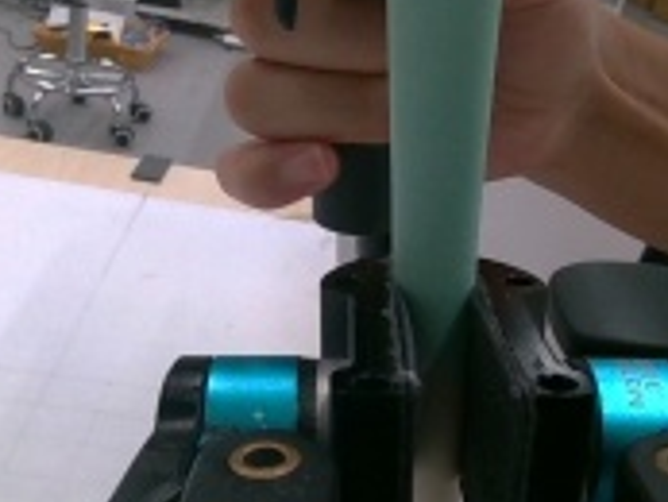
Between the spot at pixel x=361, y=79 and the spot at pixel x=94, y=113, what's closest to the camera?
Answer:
the spot at pixel x=361, y=79
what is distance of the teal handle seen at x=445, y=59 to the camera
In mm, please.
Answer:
Depth: 83 mm.
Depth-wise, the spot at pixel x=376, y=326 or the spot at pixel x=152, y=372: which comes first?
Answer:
Should be the spot at pixel x=376, y=326.
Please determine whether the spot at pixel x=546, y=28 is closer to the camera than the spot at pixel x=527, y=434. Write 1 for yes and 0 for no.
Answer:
0
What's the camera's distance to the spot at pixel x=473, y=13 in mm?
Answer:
Looks like 80 mm.
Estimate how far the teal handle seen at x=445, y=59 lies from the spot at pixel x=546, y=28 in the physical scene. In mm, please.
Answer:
I get 139 mm.
